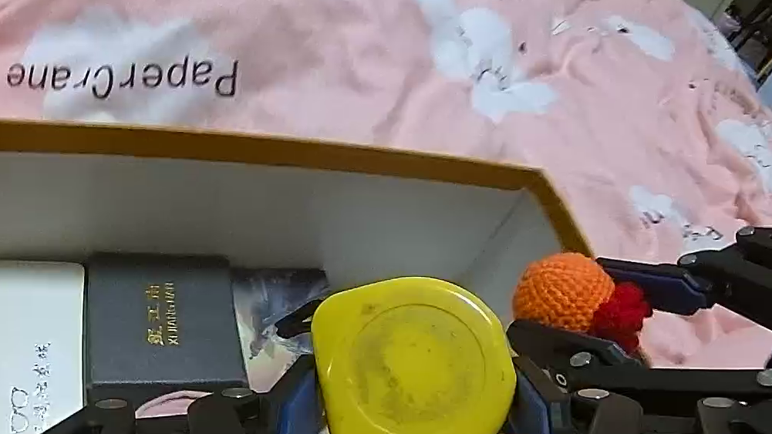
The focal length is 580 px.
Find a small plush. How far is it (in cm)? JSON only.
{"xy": [565, 290], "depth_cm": 21.1}
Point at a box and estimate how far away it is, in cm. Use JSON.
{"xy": [8, 189], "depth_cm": 20.4}
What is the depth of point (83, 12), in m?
0.344
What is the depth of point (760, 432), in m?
0.080
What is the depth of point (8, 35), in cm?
31.9
